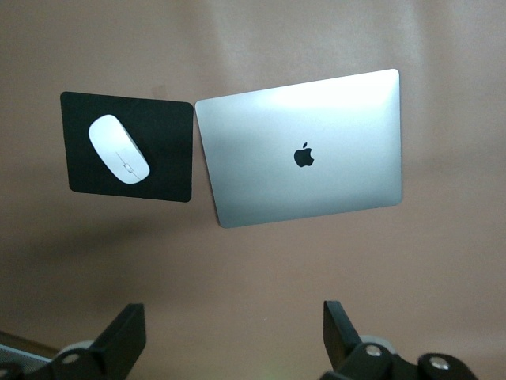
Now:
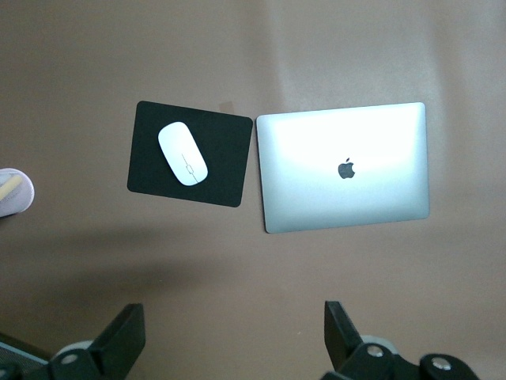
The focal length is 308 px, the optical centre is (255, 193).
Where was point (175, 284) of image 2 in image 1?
[135, 279]
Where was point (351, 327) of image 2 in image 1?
on the gripper
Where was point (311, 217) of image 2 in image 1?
[268, 209]
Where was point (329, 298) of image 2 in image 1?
[293, 287]
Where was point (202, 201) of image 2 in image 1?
[150, 198]
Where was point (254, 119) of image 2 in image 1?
[193, 105]
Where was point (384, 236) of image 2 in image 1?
[350, 224]
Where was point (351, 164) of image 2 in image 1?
[309, 149]
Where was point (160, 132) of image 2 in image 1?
[90, 128]
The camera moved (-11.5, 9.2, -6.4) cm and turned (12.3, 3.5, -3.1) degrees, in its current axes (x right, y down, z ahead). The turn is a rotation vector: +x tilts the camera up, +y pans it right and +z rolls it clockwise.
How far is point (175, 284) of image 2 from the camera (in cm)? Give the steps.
Match in image 1: (135, 279)
Lens distortion: small
Without the rotation = (135, 279) rotated by (-12.3, -3.5, 3.1) degrees = (94, 352)
Shift in x = 94 − 175 = -81 px
Pixels from centre = 94 − 255 = -161 px
Depth = (focal length × move right − pixels from centre × move ahead) ÷ shift = (308 × (-11.5) − (-161) × (-6.4)) ÷ (-81) = (-3542 − 1030.4) ÷ (-81) = -4572.4 ÷ (-81) = 56.4 cm
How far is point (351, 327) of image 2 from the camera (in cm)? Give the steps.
Match in image 1: it moves with the camera, so can't triangulate
Depth by eye ≈ 12.2 cm
